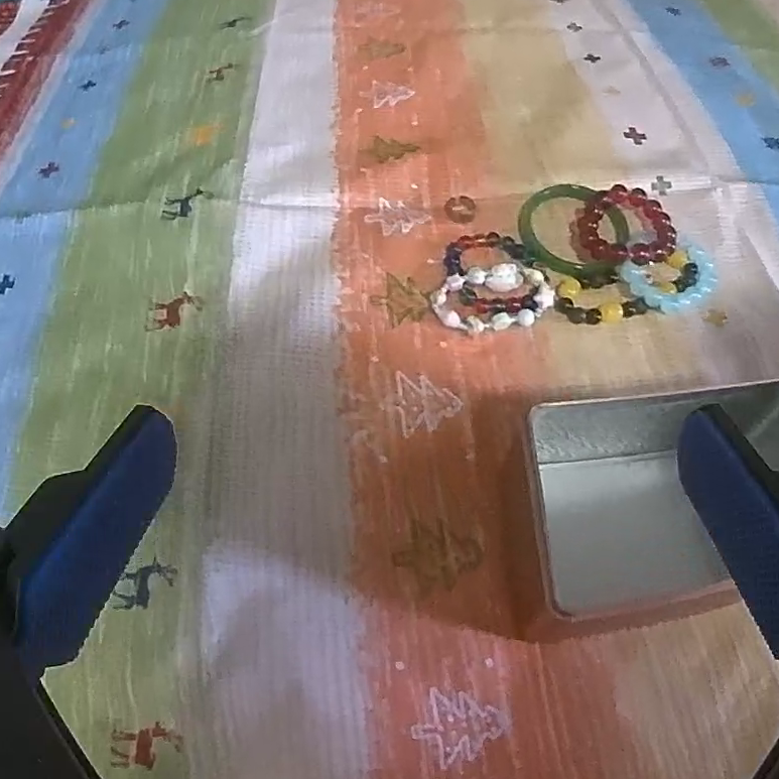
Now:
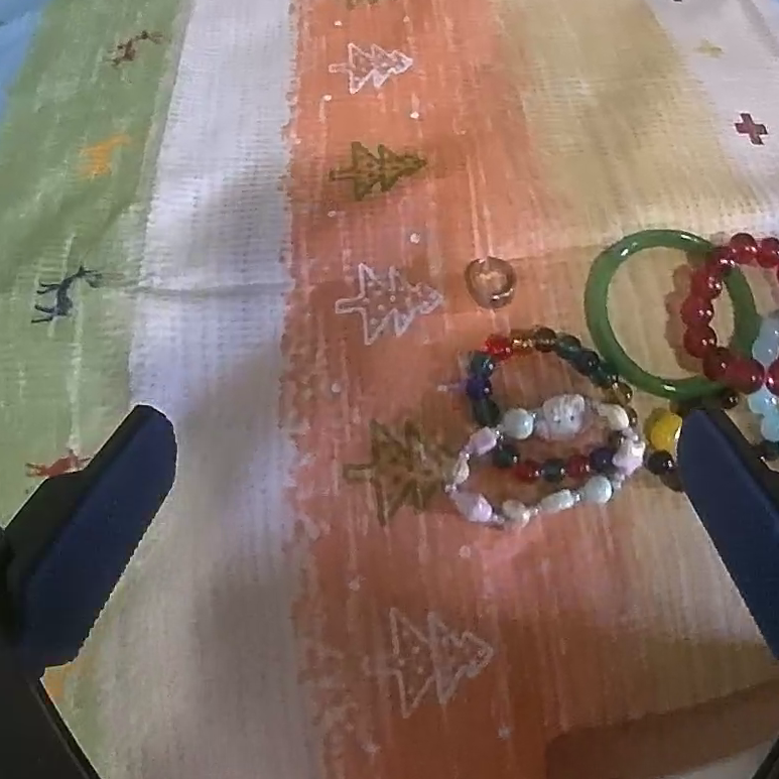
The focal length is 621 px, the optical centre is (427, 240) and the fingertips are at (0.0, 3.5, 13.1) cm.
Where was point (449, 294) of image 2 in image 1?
[435, 215]
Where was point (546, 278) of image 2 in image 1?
[494, 208]
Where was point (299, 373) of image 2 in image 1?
[342, 249]
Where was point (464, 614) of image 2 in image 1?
[443, 379]
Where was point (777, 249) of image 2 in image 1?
[642, 195]
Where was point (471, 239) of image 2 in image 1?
[448, 187]
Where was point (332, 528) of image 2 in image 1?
[361, 327]
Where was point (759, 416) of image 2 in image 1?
[628, 283]
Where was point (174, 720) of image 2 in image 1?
[245, 437]
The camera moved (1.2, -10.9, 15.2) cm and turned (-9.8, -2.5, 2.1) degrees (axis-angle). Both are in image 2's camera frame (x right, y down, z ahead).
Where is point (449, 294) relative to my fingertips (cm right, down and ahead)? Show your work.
Match in image 1: (435, 215)
Lens distortion: small
Without the rotation = (435, 215) rotated by (9.8, 2.5, -2.1) degrees = (460, 106)
Shift in y = 106 − 294 = -188 px
Pixels from centre = 106 − 240 = -134 px
Depth = (focal length × move down − pixels from centre × move ahead) / shift = (621 × (-10.9) − (-134) × 15.2) / (-188) = (-6768.9 − (-2036.8)) / (-188) = -4732.1 / (-188) = 25.2 cm
Right of the camera = (x − centre x) × depth / focal length = (449 − 427) × 25.2 / 621 = 0.9 cm
Down from the camera = (y − centre y) × depth / focal length = (294 − 240) × 25.2 / 621 = 2.2 cm
From the fingertips = (right, down, depth) − fingertips = (0.9, 2.2, 25.2) − (0.0, 3.5, 13.1) = (0.9, -1.3, 12.1) cm
Between the fingers? no
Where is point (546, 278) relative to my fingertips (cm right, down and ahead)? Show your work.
Match in image 1: (494, 208)
Lens distortion: small
Without the rotation = (494, 208) rotated by (9.8, 2.5, -2.1) degrees = (520, 96)
Shift in y = 96 − 278 = -182 px
Pixels from centre = 96 − 240 = -144 px
Depth = (focal length × move down − pixels from centre × move ahead) / shift = (621 × (-10.9) − (-144) × 15.2) / (-182) = (-6768.9 − (-2188.8)) / (-182) = -4580.1 / (-182) = 25.2 cm
Right of the camera = (x − centre x) × depth / focal length = (546 − 427) × 25.2 / 621 = 4.8 cm
Down from the camera = (y − centre y) × depth / focal length = (278 − 240) × 25.2 / 621 = 1.5 cm
From the fingertips = (right, down, depth) − fingertips = (4.8, 1.5, 25.2) − (0.0, 3.5, 13.1) = (4.8, -2.0, 12.1) cm
Between the fingers? no
